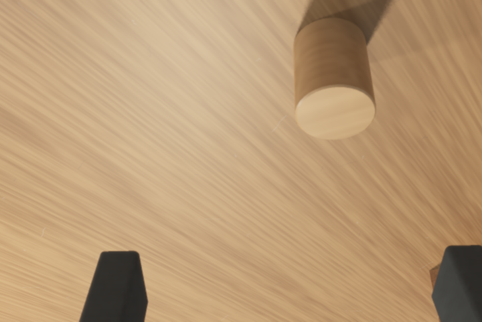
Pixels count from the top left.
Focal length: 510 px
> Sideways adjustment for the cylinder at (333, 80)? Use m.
0.015 m right
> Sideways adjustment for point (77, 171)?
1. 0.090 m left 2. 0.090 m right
1.
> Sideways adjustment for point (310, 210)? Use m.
0.020 m right
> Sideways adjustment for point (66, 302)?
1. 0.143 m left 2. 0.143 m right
1.
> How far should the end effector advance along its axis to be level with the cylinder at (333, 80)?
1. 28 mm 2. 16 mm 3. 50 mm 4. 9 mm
3.
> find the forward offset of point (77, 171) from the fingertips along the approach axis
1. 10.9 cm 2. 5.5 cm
1.
